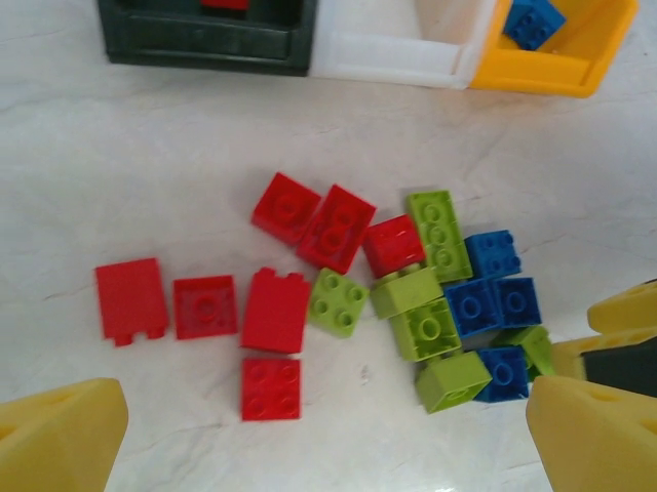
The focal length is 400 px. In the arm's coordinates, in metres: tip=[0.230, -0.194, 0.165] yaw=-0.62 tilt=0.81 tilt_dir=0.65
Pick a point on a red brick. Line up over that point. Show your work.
Red brick: pixel (272, 388)
Spot straight below the gripper: (251, 387)
Gap right in the picture: about 0.011 m
Gap up in the picture: about 0.000 m
Picture right, in the arm's axes = (cos(yaw), sin(yaw)) = (cos(-0.62), sin(-0.62)) = (0.814, -0.581)
Picture up, in the arm's axes = (-sin(yaw), cos(yaw)) = (0.581, 0.814)
Move = gap right * picture right + gap up * picture up = 0.011 * (0.814, -0.581) + 0.000 * (0.581, 0.814) = (0.009, -0.006) m
New position = tip + move = (0.230, -0.194) + (0.009, -0.006) = (0.239, -0.200) m
Length of the move = sqrt(0.009^2 + (-0.006)^2) = 0.011 m
Lined up already (within 0.02 m)? 0.011 < 0.02, so yes
